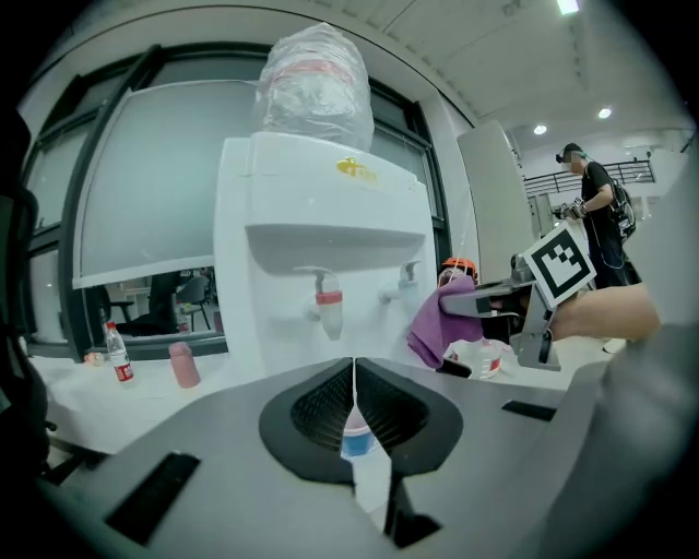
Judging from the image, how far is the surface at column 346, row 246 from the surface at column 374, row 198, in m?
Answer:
I'd say 0.07 meters.
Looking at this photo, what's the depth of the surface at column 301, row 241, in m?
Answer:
Depth: 0.17 meters.
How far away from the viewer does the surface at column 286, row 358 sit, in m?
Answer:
It's 0.17 meters away.
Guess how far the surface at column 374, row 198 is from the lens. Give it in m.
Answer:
Roughly 0.18 meters.
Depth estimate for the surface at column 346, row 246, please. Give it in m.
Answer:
I'd estimate 0.20 meters.
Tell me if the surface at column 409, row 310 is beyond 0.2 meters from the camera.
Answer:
yes
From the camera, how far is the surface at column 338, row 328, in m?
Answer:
I'd say 0.15 meters.
